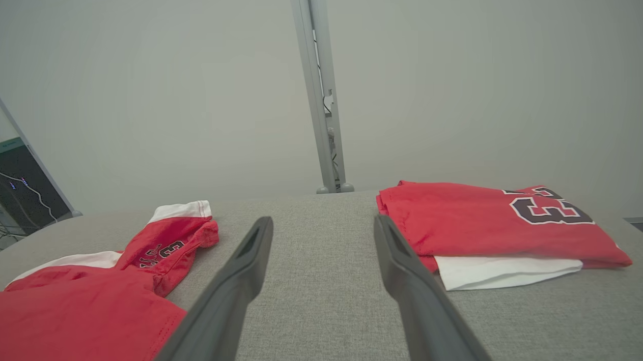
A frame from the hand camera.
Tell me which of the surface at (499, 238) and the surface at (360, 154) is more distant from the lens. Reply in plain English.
The surface at (360, 154), by depth.
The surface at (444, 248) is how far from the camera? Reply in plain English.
I'd say 9.1 inches.
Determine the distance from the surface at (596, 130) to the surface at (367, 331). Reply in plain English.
Best guess: 31.3 inches.
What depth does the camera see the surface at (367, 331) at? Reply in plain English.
It's roughly 7.3 inches from the lens.
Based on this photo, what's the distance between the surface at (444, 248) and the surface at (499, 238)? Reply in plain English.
I get 2.2 inches.
